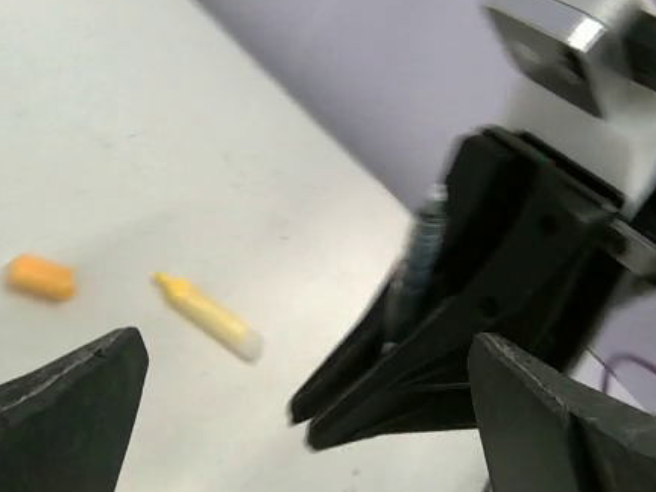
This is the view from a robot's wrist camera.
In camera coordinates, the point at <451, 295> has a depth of 222 mm.
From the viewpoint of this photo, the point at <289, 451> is 451 mm away.
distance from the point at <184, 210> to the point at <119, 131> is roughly 99 mm
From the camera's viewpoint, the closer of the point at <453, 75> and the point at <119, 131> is the point at <119, 131>.
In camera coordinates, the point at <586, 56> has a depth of 165 mm.
